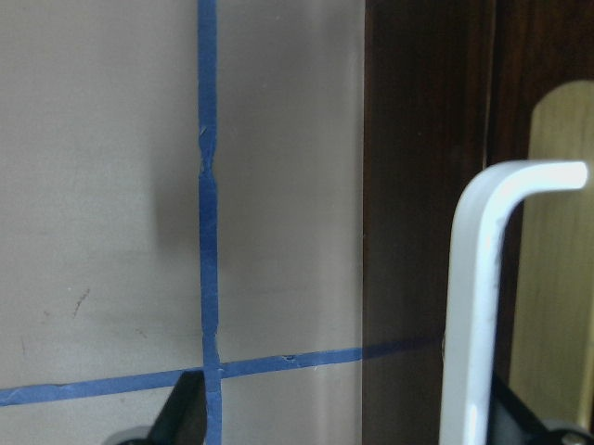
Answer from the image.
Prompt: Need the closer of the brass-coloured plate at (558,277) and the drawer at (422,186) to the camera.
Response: the brass-coloured plate

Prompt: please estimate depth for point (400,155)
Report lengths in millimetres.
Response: about 221 mm

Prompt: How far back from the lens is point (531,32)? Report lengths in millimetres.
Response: about 139 mm

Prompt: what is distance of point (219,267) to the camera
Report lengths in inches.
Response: about 10.1 in

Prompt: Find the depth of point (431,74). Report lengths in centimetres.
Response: about 18.9 cm

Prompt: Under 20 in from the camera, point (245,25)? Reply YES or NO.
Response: YES

